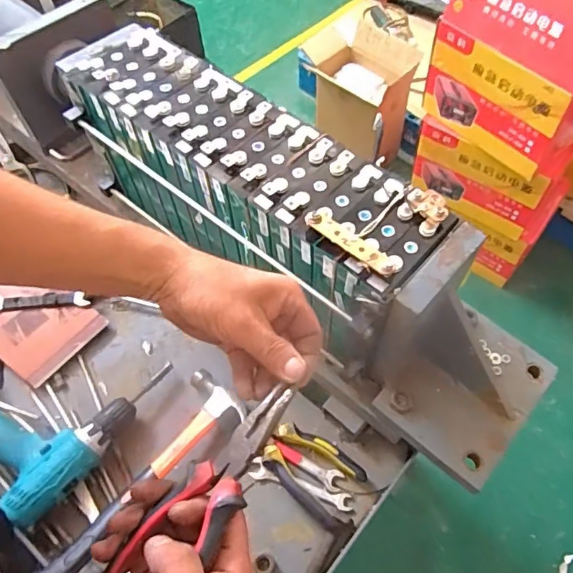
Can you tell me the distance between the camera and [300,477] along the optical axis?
69.2 cm

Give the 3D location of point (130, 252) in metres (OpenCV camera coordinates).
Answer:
(-0.110, -0.024, 0.378)

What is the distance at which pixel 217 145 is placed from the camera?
597 mm

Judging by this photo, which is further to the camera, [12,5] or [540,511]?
[540,511]

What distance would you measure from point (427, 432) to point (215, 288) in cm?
35.9

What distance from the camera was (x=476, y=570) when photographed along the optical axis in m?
1.184

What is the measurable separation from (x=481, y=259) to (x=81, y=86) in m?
1.244

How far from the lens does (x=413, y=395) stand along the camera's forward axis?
636 mm

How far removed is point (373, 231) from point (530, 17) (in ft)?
2.573

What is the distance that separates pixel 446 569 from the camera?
1.205 m

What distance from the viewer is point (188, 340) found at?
0.801 metres

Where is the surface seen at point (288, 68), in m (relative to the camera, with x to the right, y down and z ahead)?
(0.013, -0.850, 2.040)

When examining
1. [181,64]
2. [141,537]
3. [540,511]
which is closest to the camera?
[141,537]

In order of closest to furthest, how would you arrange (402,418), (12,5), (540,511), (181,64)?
(402,418) → (181,64) → (12,5) → (540,511)

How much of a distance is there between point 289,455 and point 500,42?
3.114 ft

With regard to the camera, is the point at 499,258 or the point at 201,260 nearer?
the point at 201,260

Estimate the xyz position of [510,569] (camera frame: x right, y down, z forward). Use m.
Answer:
(0.534, 0.675, 1.169)

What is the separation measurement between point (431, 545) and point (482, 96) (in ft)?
3.604

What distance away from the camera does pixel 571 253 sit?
5.343 ft

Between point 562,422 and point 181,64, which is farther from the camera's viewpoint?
point 562,422

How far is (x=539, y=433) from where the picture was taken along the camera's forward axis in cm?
136.8

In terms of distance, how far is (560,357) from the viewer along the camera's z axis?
1457 mm

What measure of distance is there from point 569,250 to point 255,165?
1438mm
